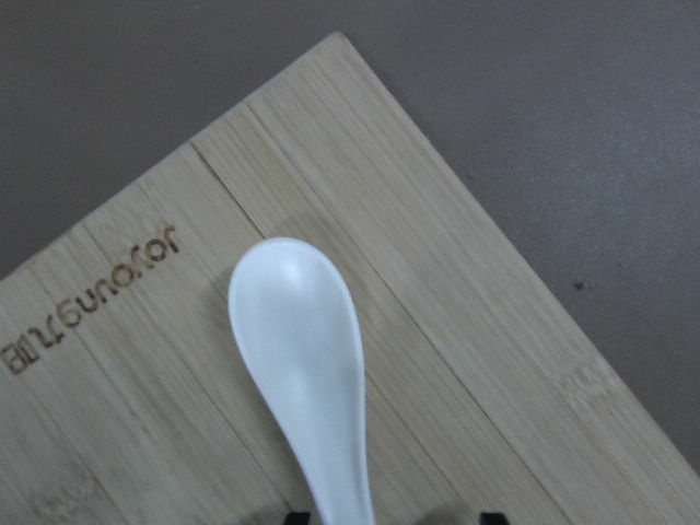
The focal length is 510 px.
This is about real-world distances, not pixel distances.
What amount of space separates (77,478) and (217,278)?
78 millimetres

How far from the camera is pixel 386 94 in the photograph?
17.1 centimetres

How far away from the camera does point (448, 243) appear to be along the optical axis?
0.17 meters

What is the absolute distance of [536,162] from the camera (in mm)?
183

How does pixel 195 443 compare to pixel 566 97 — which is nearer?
pixel 195 443

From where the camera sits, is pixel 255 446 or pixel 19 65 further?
pixel 19 65

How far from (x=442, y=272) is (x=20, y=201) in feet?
0.49

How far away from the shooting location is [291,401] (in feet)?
0.50

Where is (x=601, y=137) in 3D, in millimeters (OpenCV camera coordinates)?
(91, -45, 184)

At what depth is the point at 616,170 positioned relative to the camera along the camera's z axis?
18.3 cm

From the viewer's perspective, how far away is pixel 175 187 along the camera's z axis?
169mm

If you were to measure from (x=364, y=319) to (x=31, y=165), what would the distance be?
132 millimetres

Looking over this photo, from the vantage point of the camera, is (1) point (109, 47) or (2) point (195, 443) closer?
(2) point (195, 443)

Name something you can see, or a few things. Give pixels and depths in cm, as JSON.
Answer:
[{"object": "spoon", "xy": [296, 328], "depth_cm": 15.2}]

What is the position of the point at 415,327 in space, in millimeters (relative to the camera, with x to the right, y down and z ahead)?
(21, 22, 165)

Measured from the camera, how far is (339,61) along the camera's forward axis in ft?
0.56

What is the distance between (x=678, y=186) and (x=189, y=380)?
0.18 m

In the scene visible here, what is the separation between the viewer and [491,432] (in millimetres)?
162
